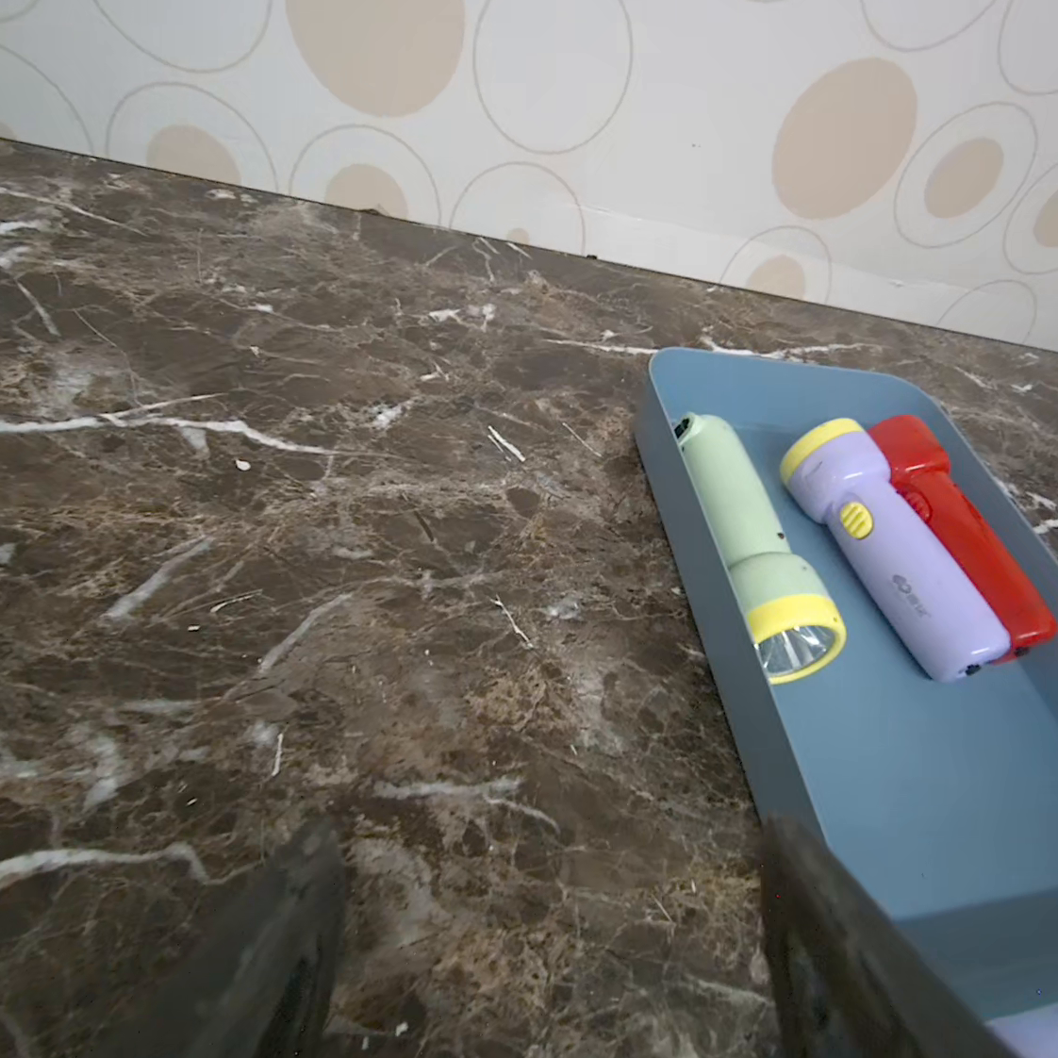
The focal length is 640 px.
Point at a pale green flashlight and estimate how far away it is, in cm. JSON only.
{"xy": [792, 618], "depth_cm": 23.3}
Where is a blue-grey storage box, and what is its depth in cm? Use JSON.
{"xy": [1018, 801], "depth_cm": 26.0}
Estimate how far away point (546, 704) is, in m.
0.236
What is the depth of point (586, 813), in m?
0.215
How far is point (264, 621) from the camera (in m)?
0.227
